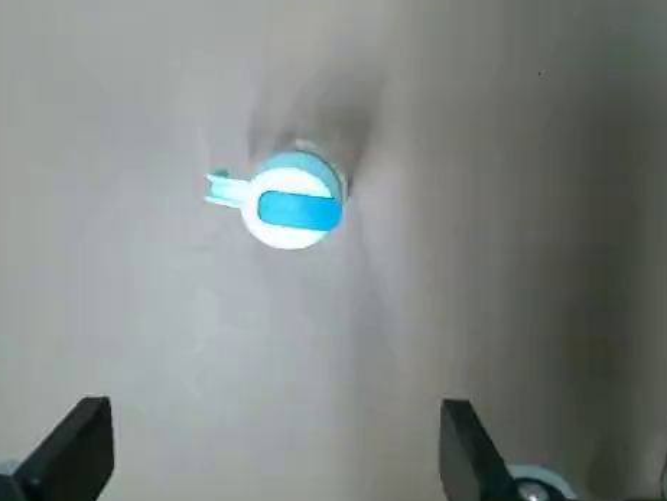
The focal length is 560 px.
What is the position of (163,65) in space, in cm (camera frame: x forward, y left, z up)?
(52.5, 16.4, 17.8)

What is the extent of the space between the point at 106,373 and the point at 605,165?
0.55 meters

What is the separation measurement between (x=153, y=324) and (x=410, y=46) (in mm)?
379

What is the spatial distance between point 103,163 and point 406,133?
11.85 inches

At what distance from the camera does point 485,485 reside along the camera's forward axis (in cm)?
10.8

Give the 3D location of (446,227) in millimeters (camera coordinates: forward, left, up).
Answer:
(557, -111, 23)

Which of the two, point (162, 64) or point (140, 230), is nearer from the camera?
point (162, 64)

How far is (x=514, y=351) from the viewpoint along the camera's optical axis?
585 millimetres

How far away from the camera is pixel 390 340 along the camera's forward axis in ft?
1.91

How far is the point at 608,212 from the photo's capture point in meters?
0.55

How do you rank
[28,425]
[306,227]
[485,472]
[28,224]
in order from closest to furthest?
[485,472], [306,227], [28,224], [28,425]

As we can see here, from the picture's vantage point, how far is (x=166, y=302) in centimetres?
57.7

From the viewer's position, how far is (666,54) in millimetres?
520

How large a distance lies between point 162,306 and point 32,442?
0.22 m

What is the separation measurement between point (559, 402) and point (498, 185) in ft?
0.78

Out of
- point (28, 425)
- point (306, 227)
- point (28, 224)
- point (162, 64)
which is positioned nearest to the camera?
point (306, 227)

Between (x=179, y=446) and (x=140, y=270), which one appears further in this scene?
(x=179, y=446)

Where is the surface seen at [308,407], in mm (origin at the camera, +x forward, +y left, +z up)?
(601, 28, -167)

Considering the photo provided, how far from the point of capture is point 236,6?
0.51m

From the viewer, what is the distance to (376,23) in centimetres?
51.6

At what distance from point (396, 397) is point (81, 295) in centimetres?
34.7

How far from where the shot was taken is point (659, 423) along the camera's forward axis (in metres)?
0.60

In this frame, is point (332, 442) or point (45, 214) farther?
point (332, 442)
